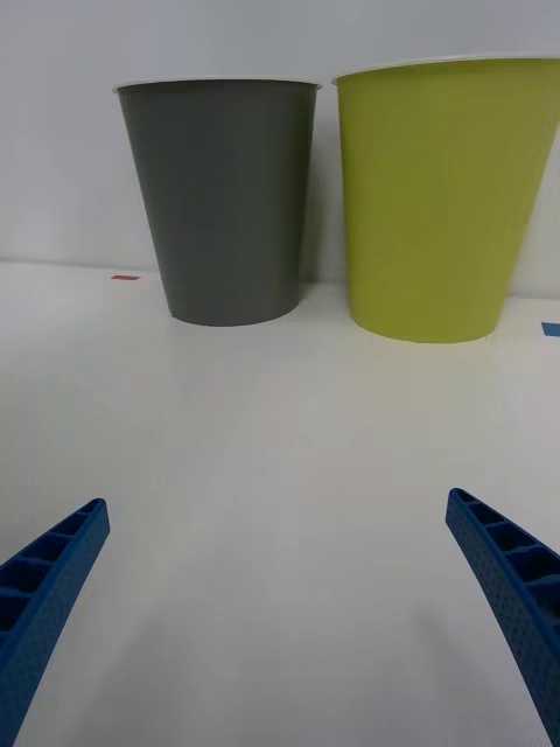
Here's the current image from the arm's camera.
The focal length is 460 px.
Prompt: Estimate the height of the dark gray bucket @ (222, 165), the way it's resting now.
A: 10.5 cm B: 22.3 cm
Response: B: 22.3 cm

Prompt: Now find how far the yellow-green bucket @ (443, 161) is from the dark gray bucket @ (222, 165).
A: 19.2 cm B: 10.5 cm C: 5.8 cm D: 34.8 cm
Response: A: 19.2 cm

